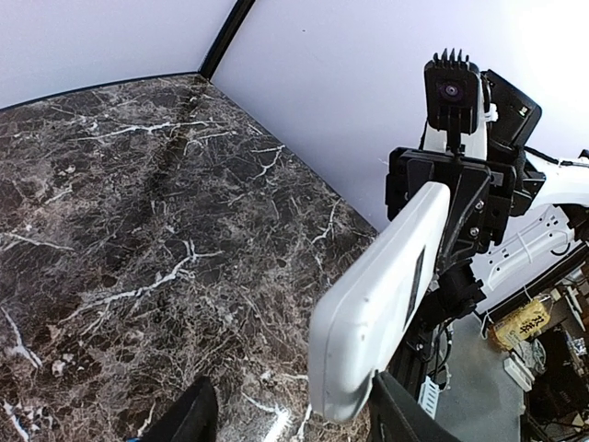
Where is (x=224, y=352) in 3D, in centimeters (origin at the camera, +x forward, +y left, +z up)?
(32.8, 7.0, -14.5)

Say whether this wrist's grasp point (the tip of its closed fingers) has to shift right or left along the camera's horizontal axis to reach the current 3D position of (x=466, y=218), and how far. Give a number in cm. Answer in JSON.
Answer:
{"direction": "right", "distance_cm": 10.7}

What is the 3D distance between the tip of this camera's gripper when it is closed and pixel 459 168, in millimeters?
175

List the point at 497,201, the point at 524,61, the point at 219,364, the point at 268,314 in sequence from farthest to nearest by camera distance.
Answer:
1. the point at 524,61
2. the point at 268,314
3. the point at 219,364
4. the point at 497,201

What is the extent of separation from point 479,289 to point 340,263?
0.832 feet

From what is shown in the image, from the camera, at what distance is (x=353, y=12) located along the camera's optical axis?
581 millimetres

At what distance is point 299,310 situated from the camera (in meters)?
0.427

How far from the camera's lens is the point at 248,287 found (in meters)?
0.405

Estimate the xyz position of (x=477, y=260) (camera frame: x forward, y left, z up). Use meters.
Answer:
(0.490, -0.338, -0.067)

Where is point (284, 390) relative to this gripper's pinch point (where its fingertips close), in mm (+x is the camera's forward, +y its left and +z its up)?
(243, 5, -143)

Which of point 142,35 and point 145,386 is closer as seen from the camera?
point 145,386

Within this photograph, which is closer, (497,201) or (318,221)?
(497,201)

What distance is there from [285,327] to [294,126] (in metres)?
0.513

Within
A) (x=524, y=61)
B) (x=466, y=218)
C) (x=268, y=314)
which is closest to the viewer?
(x=466, y=218)

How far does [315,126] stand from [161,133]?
0.373 m

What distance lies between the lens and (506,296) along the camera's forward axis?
2.221 ft

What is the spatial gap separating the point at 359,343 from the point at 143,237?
35.0 cm

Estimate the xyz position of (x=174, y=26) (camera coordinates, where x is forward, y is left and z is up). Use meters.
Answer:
(0.559, 0.241, 0.420)

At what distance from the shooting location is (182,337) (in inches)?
12.32

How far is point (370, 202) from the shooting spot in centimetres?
74.7

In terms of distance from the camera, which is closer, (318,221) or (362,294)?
(362,294)

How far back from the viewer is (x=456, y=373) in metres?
0.523

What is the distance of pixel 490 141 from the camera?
237 mm

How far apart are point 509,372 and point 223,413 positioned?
0.786 metres

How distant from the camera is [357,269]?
9.0 cm

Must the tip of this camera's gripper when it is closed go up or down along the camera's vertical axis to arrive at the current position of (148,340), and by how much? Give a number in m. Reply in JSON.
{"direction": "down", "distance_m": 0.067}

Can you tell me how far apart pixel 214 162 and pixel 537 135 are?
65.5cm
